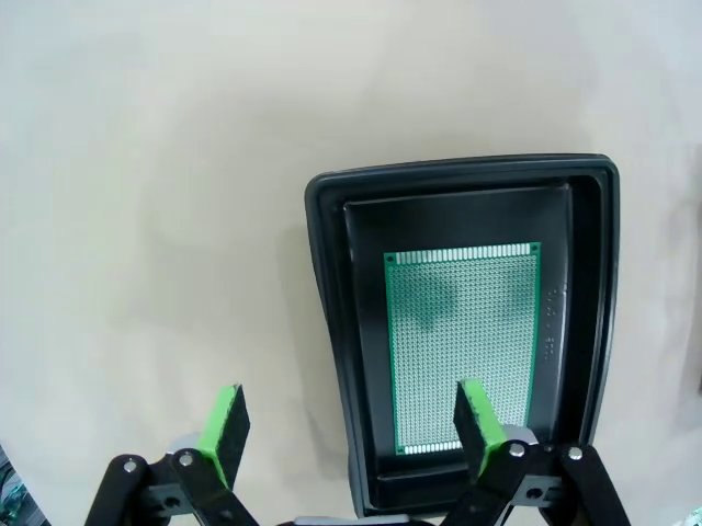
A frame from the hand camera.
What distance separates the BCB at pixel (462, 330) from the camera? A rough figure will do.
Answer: 19 centimeters.
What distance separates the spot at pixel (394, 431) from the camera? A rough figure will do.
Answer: 21 centimeters.
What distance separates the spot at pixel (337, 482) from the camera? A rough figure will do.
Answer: 22 centimeters.
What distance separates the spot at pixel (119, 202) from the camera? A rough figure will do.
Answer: 18 centimeters.
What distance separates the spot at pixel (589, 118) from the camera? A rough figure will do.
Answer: 17 centimeters.
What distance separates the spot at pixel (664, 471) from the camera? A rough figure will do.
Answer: 22 centimeters.
